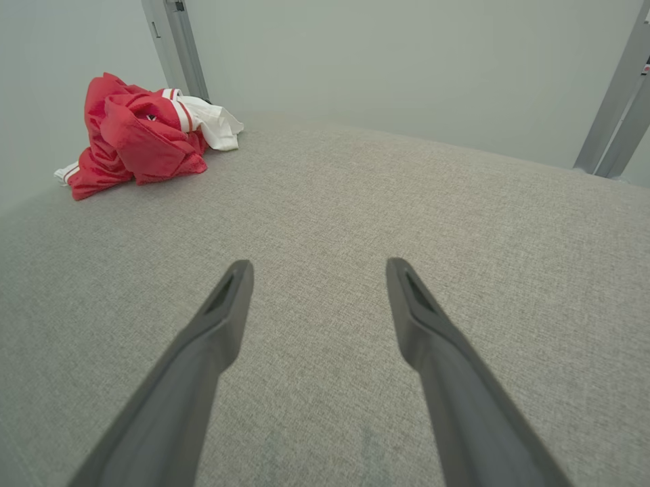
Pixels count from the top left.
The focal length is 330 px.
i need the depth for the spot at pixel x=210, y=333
78 millimetres
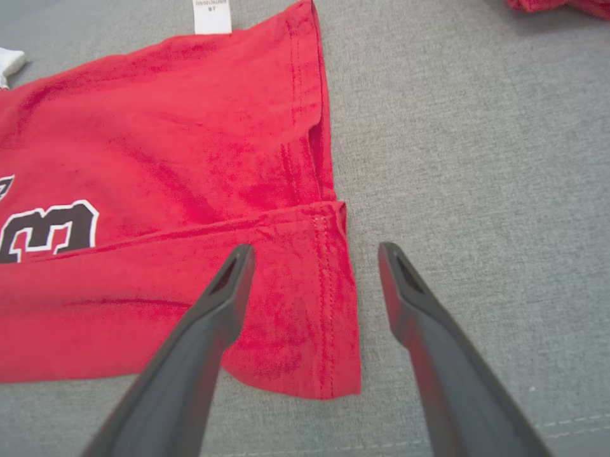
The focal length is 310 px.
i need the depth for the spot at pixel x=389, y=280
93 millimetres
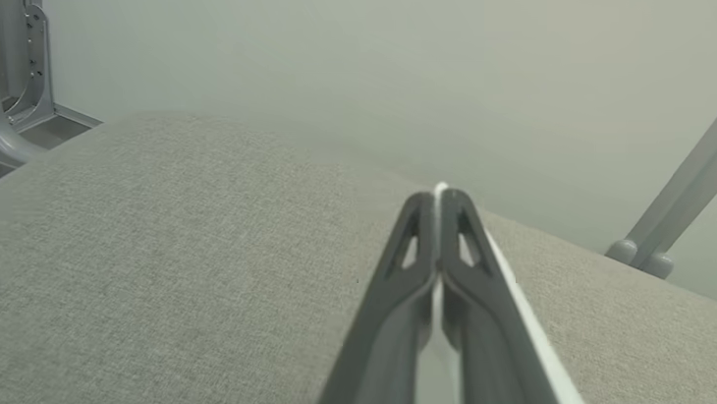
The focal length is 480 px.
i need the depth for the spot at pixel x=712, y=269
709 millimetres
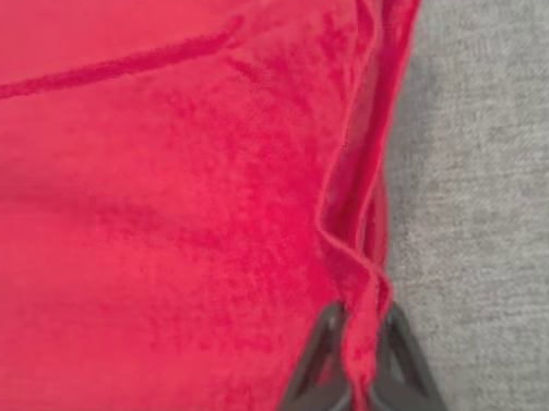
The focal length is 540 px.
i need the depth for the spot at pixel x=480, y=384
90 millimetres
